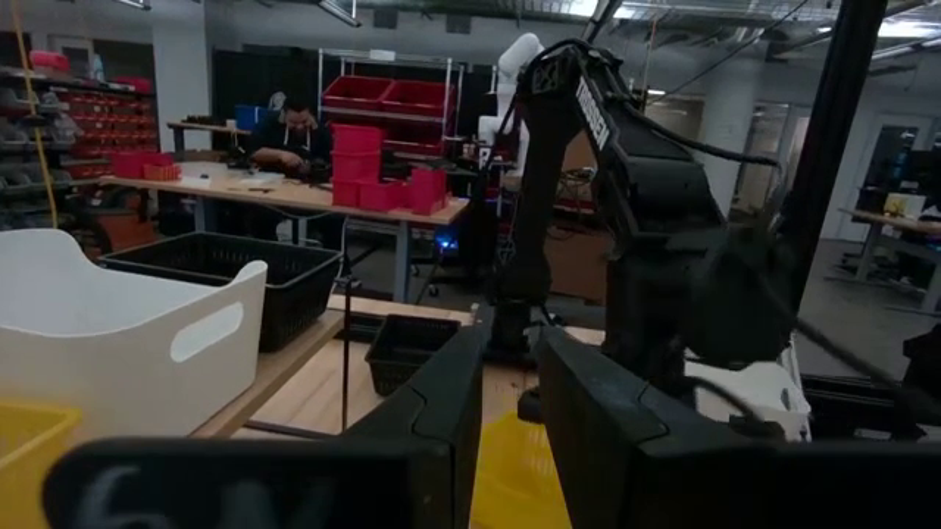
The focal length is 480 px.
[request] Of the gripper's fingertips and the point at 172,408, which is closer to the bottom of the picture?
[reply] the point at 172,408
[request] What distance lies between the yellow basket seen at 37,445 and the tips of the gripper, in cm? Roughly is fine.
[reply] 18
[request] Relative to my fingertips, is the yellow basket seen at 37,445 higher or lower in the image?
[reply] lower
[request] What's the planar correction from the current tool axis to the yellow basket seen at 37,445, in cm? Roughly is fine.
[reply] 17 left, 6 down
